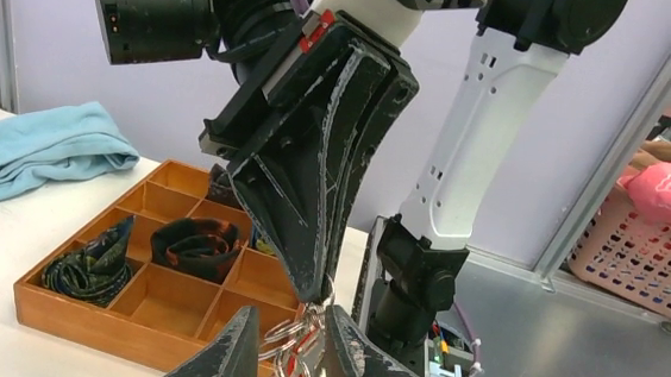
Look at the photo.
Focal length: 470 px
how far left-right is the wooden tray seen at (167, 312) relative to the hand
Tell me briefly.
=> Close to 13.6 centimetres to the left.
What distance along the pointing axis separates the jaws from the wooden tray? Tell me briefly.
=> The wooden tray is 19.1 centimetres ahead.
